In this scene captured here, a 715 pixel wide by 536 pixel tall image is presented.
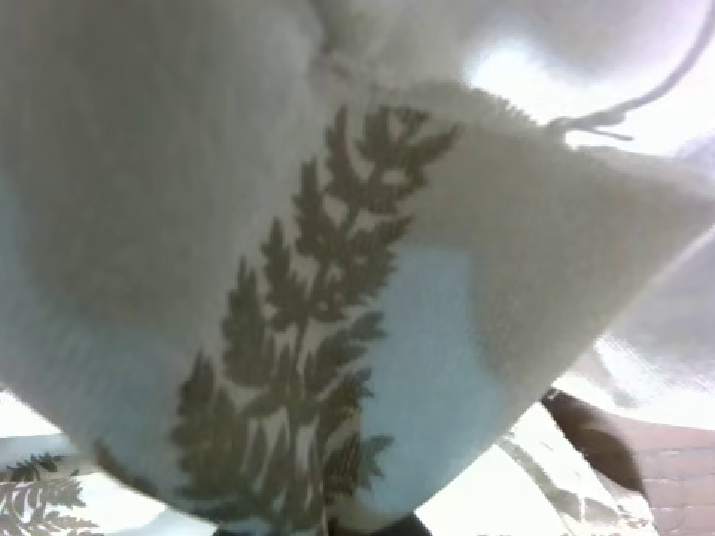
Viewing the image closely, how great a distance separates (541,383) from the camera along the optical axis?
0.258 ft

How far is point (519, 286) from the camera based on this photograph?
2.91 inches

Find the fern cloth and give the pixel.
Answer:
(300,283)

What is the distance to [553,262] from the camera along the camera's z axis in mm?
73

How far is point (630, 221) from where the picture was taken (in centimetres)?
7.1

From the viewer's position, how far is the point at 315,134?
0.066 m

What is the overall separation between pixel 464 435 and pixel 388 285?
28 mm

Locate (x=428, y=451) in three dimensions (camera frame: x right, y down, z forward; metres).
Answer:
(0.011, 0.030, 0.079)

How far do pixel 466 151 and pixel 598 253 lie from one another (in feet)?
0.081

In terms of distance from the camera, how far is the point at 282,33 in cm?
6.0

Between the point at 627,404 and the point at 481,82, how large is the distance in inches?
2.16

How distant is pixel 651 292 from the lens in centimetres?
7.5

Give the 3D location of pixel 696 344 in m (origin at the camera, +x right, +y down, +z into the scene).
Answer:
(0.049, 0.011, 0.073)

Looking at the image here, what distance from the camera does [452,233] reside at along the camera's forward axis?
72 millimetres

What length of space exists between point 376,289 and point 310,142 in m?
0.024
